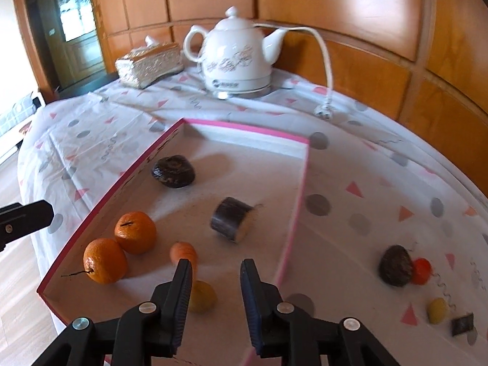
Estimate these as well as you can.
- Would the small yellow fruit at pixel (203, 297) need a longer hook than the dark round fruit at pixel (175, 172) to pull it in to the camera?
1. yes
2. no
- 2.
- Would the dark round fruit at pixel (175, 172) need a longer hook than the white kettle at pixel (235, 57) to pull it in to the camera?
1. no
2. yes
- 1.
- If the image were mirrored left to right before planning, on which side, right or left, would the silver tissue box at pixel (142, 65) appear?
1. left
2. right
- 2.
